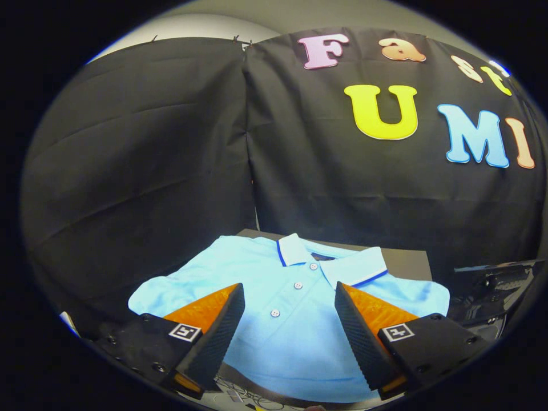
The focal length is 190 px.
the black cloth wall at pixel (152, 142) depth: 495 millimeters.
farther from lens, the polo shirt at pixel (290, 319) or the small dark table at pixel (406, 264): The small dark table.
Euclidean the polo shirt at pixel (290, 319)–the surface at (149, 141): 666 millimeters.
the surface at (247, 123) depth (from camera): 767 millimeters.
